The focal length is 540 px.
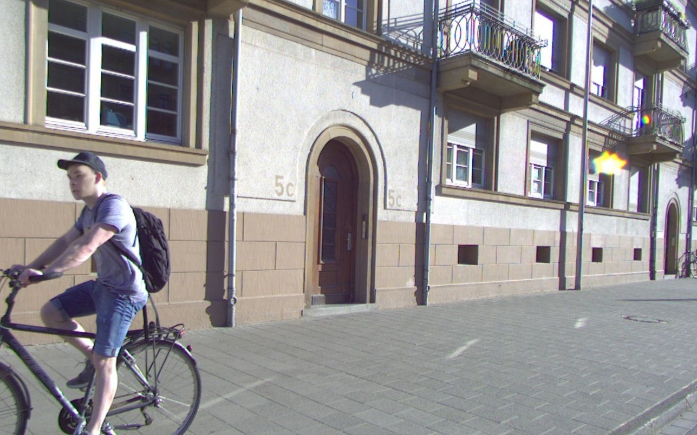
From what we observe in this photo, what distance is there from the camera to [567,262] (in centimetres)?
1562

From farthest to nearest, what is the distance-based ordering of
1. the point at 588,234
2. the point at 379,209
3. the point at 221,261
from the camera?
the point at 588,234
the point at 379,209
the point at 221,261

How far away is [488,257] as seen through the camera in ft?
41.6

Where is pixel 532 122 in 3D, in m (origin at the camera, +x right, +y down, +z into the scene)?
(4.50, -2.24, 14.07)

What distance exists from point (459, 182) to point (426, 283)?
8.51 feet

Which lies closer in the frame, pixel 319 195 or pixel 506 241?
pixel 319 195

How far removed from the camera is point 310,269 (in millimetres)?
8693

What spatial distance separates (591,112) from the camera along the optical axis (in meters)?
16.7

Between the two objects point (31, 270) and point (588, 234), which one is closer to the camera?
point (31, 270)

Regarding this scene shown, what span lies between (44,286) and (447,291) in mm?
9535

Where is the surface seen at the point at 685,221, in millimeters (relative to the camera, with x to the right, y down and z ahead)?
(13544, 180, 23614)

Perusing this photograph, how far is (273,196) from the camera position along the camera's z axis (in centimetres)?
817

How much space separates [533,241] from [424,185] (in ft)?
15.4

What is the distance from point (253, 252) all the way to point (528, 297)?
731 centimetres

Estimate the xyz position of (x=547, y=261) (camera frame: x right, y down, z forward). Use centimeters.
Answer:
(513, 111, 1475)

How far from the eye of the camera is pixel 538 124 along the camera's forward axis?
47.2 feet

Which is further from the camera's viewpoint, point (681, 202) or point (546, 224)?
point (681, 202)

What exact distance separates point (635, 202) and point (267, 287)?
16.4m

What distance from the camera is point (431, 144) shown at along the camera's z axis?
35.9 feet

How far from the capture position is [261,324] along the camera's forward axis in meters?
7.56

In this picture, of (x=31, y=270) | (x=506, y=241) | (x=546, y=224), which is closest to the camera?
(x=31, y=270)

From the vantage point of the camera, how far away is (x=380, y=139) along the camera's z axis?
32.6 ft

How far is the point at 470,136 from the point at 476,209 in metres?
1.57
